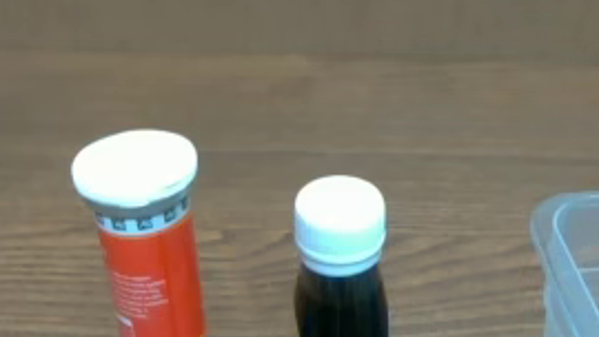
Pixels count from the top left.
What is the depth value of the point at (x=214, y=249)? 39.9 cm.
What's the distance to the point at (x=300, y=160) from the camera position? 47.6 cm.
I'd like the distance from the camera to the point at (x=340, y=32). 60.8 cm.
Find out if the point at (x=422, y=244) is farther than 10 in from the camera Yes.
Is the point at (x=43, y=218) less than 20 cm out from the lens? No.
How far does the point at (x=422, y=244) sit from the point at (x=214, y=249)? 11.3 cm.
